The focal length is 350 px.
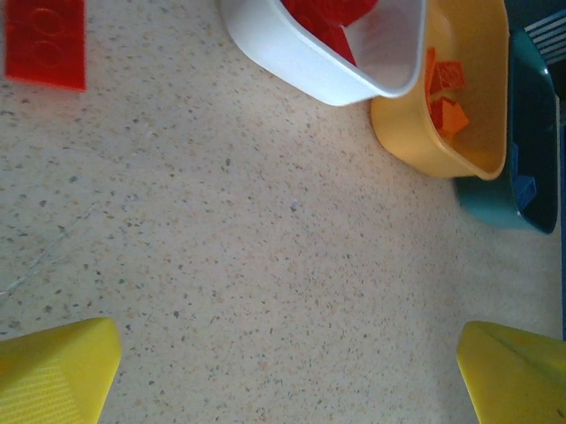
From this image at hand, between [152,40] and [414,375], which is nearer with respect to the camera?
[152,40]

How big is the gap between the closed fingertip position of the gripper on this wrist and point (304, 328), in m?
0.18

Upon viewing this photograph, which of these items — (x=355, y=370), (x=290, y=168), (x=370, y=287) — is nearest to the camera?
(x=290, y=168)

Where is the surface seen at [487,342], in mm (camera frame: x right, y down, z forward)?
(48, 31, 81)

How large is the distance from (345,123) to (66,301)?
0.25m

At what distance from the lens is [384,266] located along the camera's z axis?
331 mm

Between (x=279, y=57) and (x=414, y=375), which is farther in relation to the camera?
(x=414, y=375)

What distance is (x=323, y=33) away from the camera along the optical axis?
27.0cm

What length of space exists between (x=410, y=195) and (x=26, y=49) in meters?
0.34

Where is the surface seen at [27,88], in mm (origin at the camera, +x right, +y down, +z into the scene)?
(-130, -63, 174)

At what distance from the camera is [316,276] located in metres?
0.28

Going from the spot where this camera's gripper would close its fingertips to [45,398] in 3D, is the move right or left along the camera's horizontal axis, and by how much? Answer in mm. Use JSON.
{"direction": "left", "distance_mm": 48}

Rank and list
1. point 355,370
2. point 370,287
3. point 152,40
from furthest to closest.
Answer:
point 370,287
point 355,370
point 152,40

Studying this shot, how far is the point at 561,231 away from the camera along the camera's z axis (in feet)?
2.16

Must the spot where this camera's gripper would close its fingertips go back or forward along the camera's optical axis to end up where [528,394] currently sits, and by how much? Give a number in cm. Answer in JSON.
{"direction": "back", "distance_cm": 2.5}

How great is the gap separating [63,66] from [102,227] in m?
0.08

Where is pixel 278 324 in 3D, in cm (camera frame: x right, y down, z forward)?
(-0.4, 8.3, 25.3)

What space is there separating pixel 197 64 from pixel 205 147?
0.187ft

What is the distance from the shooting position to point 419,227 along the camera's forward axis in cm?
37.3

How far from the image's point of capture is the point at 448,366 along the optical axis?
38.6 cm

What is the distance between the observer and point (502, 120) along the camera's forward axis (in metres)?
0.37

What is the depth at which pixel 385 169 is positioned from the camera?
1.131 ft

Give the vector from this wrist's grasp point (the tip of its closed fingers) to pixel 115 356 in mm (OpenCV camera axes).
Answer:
(-47, 5, 0)

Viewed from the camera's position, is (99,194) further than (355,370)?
No

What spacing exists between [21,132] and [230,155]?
118 mm

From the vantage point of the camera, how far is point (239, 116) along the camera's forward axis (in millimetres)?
248

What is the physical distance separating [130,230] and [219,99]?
108 millimetres
